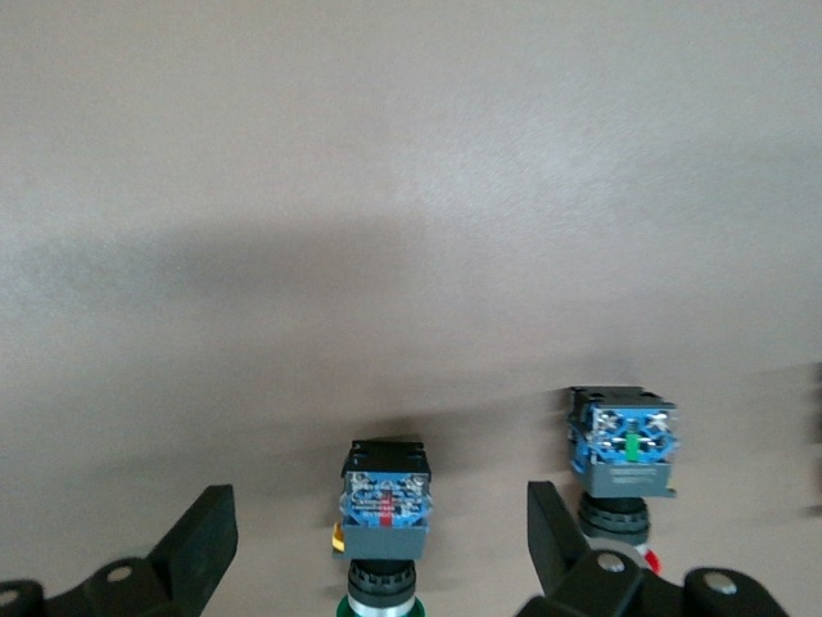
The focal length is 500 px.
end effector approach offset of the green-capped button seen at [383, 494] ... 29 mm.
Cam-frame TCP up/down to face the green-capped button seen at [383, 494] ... Down.
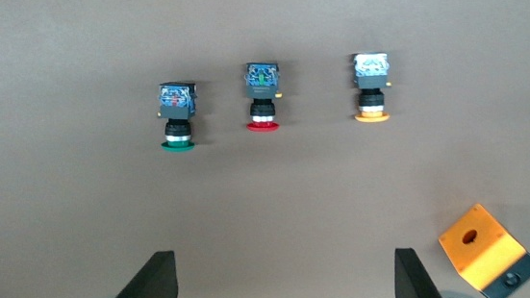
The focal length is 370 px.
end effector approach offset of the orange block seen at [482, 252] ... 237 mm.
